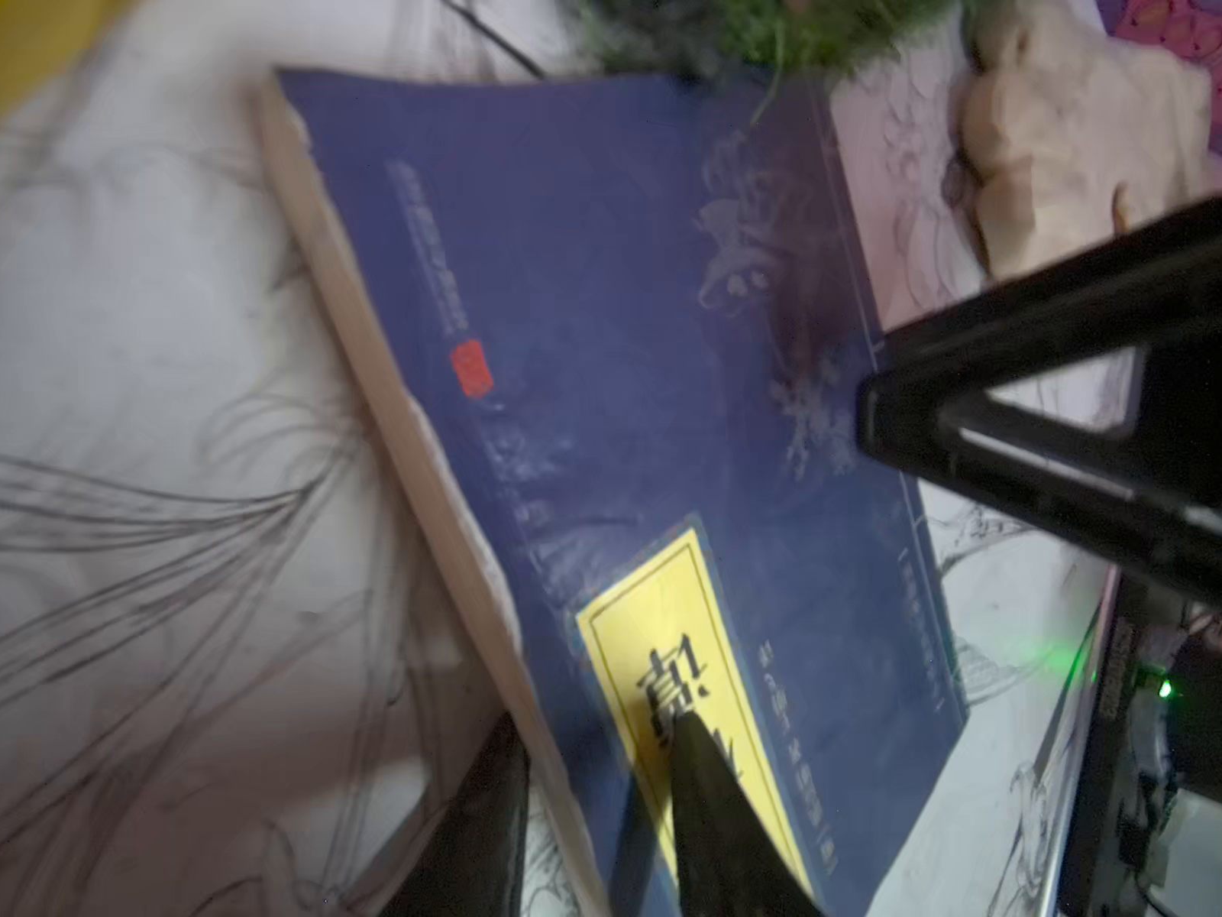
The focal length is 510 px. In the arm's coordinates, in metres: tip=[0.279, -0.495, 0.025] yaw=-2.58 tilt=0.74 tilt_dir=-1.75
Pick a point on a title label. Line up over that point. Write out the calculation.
Title label: at (649, 619)
Spot straight below the gripper: (604, 739)
Error right in the picture ≈ 0.005 m
Error up in the picture ≈ 0.022 m
Picture right, in the arm's axes = (cos(yaw), sin(yaw)) = (cos(-2.58), sin(-2.58)) = (-0.846, -0.533)
Picture up, in the arm's axes = (-sin(yaw), cos(yaw)) = (0.533, -0.846)
Move = error right · picture right + error up · picture up = 0.005 · (-0.846, -0.533) + 0.022 · (0.533, -0.846) = (0.007, -0.021) m
Goal = tip + move = (0.279, -0.495) + (0.007, -0.021) = (0.286, -0.516) m
Length of the move = √(0.007² + (-0.021)²) = 0.022 m
Already lined up (within 0.02 m)? 0.022 ≥ 0.02, so no
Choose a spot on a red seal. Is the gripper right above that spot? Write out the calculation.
Red seal: at (472, 367)
Spot straight below the gripper: (604, 739)
Error right in the picture ≈ -0.028 m
Error up in the picture ≈ 0.061 m
Picture right, in the arm's axes = (cos(yaw), sin(yaw)) = (cos(-2.58), sin(-2.58)) = (-0.846, -0.533)
Picture up, in the arm's axes = (-sin(yaw), cos(yaw)) = (0.533, -0.846)
Move = error right · picture right + error up · picture up = -0.028 · (-0.846, -0.533) + 0.061 · (0.533, -0.846) = (0.056, -0.037) m
Goal = tip + move = (0.279, -0.495) + (0.056, -0.037) = (0.335, -0.532) m
Length of the move = √(0.056² + (-0.037)²) = 0.067 m
Lined up (within 0.02 m)? 0.067 ≥ 0.02, so no
